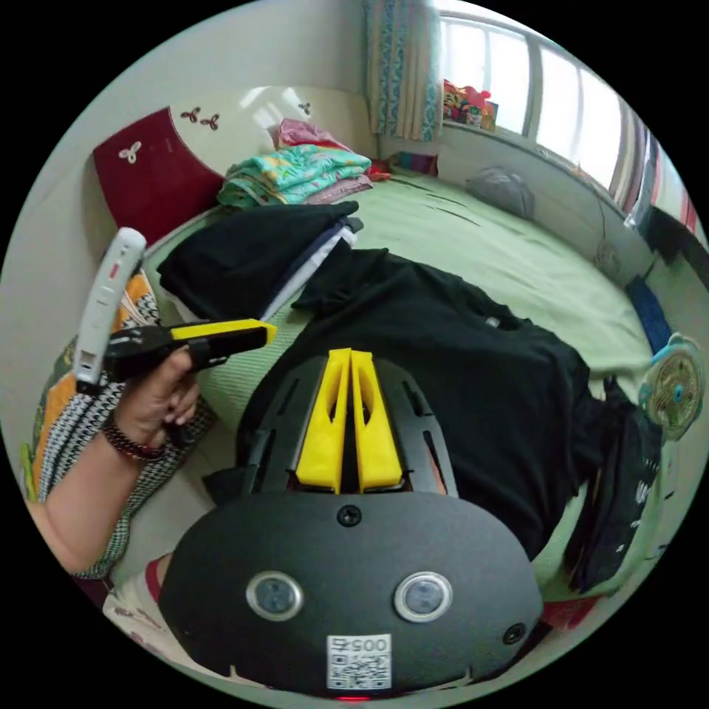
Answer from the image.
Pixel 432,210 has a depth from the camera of 610 millimetres.
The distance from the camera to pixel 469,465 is 197 millimetres.
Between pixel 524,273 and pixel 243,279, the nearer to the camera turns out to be pixel 243,279.
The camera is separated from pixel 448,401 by 239 millimetres.
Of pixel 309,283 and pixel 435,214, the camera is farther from pixel 435,214.
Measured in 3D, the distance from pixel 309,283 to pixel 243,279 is 115 millimetres.
